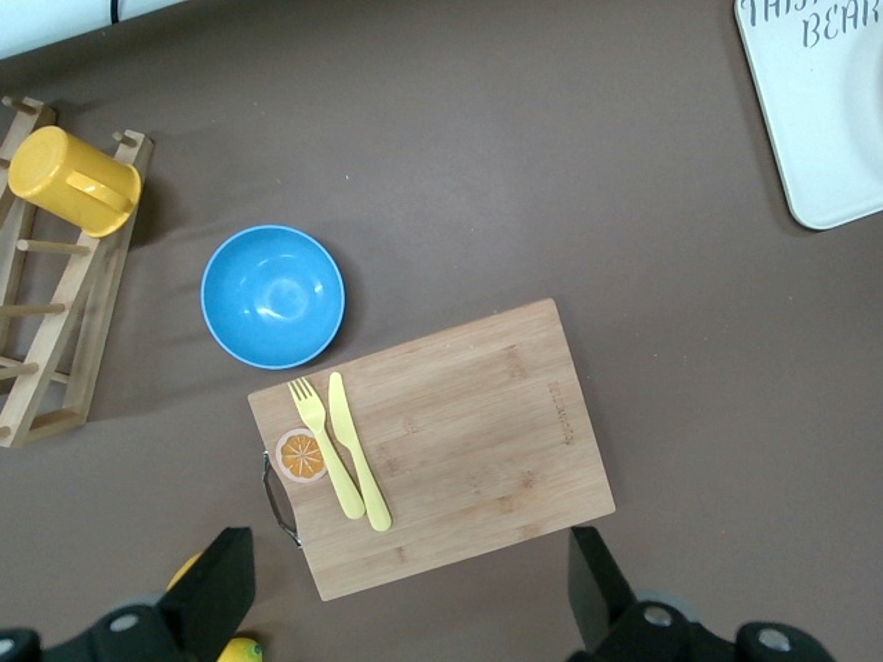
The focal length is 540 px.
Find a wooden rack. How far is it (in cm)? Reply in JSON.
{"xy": [84, 297], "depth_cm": 49.9}
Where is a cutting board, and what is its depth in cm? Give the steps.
Pixel: (471, 414)
Opposite edges: (289, 496), (584, 404)
Apparent size = sqrt((584 - 289)**2 + (496 - 404)**2) = 309 px
True size ~ 31.9 cm
Depth = focal length * true size / apparent size = 540 * 31.9 / 309 = 55.7 cm
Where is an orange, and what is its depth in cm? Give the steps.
Pixel: (298, 455)
Opposite edges: (289, 431), (308, 481)
Apparent size = sqrt((308 - 289)**2 + (481 - 431)**2) = 53 px
True size ~ 5.6 cm
Depth = focal length * true size / apparent size = 540 * 5.6 / 53 = 57.1 cm
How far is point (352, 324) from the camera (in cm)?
55.5
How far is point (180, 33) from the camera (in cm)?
52.9
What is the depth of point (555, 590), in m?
0.580
